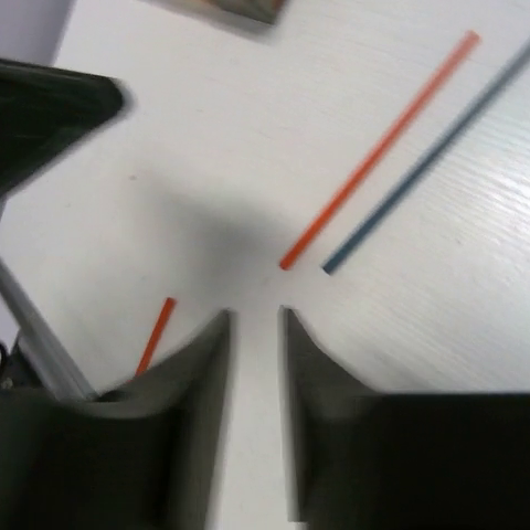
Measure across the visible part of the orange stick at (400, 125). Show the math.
Real size ~ 18.8 cm
Endpoints: (283, 269), (476, 33)
Size in pixels = sqrt((476 - 283)**2 + (269 - 33)**2) = 305 px
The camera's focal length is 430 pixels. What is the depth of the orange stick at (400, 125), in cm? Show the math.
Distance = focal length * real size / size in pixels = 430 * 18.8 / 305 = 26.5 cm
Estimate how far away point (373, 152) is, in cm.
28.1
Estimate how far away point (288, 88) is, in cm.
32.7
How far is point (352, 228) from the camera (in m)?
0.287
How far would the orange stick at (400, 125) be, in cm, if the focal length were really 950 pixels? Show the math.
Distance = focal length * real size / size in pixels = 950 * 18.8 / 305 = 58.6 cm
